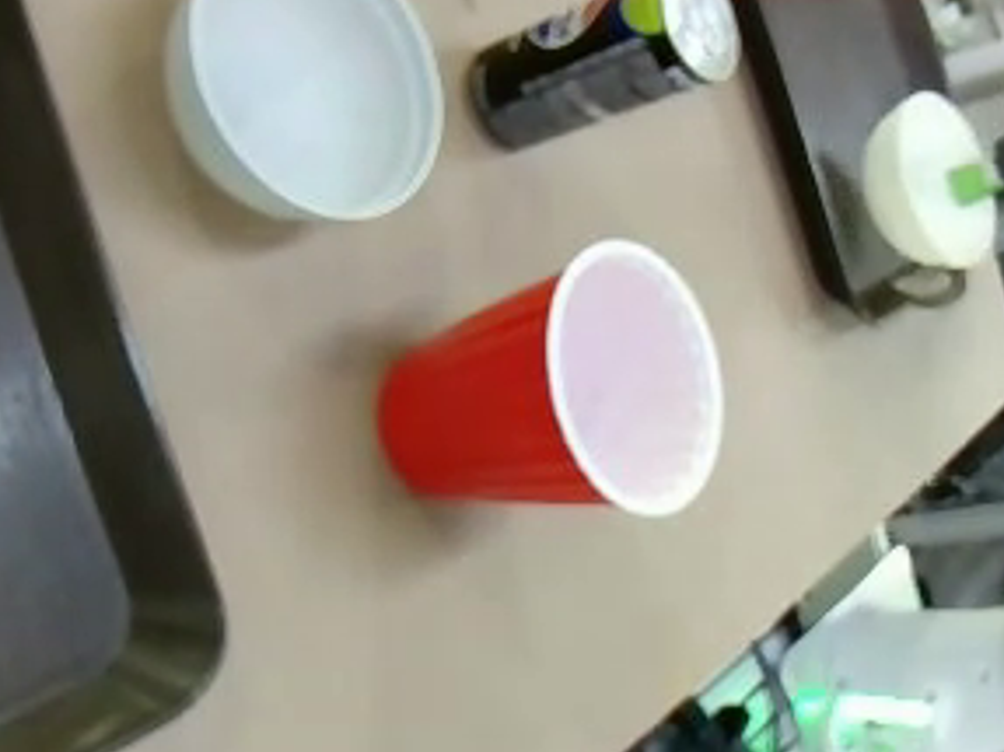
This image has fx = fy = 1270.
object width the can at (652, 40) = 5 centimeters
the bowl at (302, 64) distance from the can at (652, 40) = 14 centimeters
